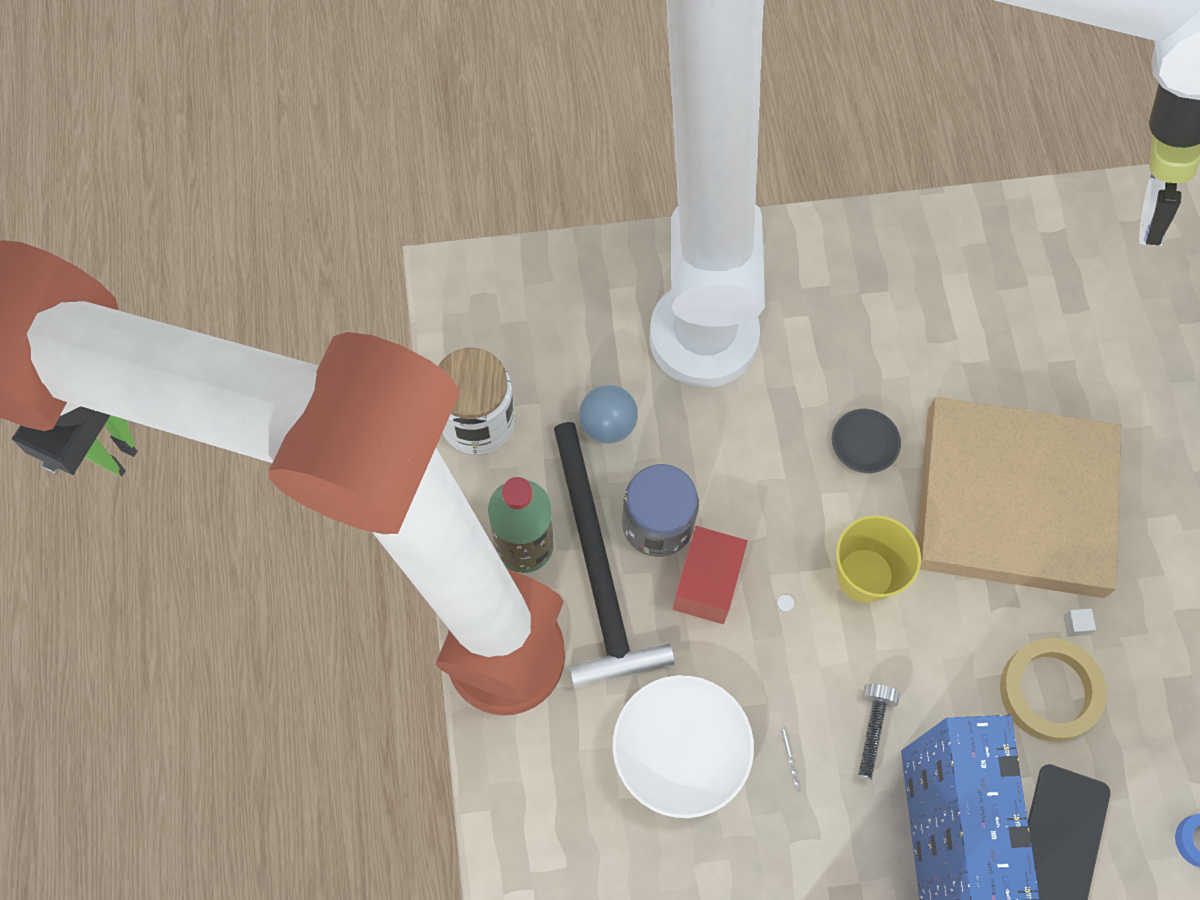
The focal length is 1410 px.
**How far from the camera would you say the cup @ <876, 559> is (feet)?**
5.1

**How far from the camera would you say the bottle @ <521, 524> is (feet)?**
4.7

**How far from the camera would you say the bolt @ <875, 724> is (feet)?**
4.8

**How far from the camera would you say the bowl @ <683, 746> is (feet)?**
4.9

